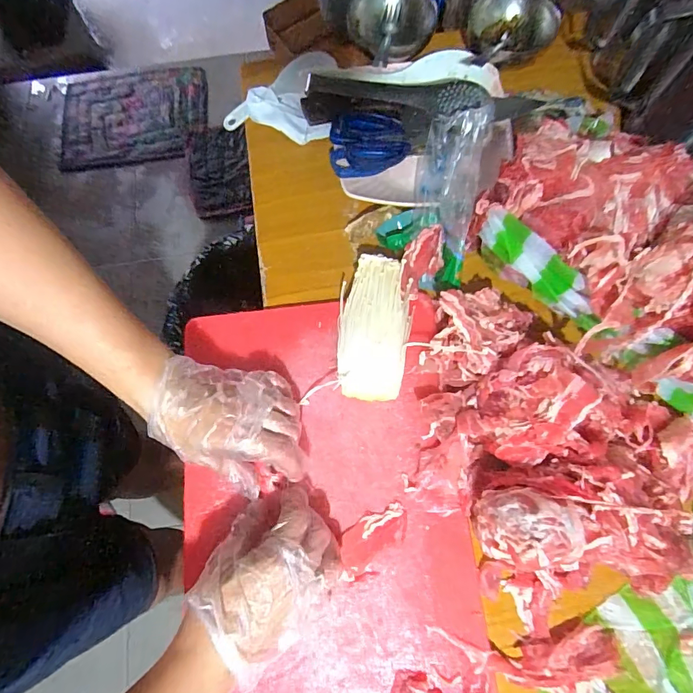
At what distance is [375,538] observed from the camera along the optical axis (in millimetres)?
403

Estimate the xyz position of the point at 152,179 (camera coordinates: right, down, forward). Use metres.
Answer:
(-0.641, -0.554, 1.405)

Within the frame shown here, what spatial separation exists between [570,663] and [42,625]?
1.599 ft

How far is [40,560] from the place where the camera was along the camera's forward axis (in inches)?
15.82

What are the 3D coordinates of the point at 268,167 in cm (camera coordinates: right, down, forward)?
(-9.9, -22.7, 53.8)

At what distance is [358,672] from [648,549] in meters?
0.260

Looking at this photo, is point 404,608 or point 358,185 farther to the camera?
point 358,185

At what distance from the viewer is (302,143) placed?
54.4cm

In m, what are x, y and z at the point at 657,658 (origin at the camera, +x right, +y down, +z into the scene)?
(0.275, 0.276, 0.376)

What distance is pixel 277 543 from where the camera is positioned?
339 millimetres

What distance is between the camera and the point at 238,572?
326 mm

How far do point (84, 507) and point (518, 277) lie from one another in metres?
0.526

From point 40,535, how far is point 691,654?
23.65 inches

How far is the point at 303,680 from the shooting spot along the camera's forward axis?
37.4 centimetres

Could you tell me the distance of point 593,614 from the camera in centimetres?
38.8

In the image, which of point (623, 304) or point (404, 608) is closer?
point (623, 304)

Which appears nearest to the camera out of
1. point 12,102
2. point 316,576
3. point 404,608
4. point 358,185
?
point 316,576

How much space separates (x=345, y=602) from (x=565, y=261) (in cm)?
36.6

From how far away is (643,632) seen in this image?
0.383m

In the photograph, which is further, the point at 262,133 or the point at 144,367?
the point at 262,133

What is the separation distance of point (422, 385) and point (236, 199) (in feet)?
3.705

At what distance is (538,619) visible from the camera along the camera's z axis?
0.383 metres

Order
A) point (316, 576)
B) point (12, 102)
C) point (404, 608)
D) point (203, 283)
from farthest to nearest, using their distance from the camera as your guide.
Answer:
1. point (12, 102)
2. point (203, 283)
3. point (404, 608)
4. point (316, 576)
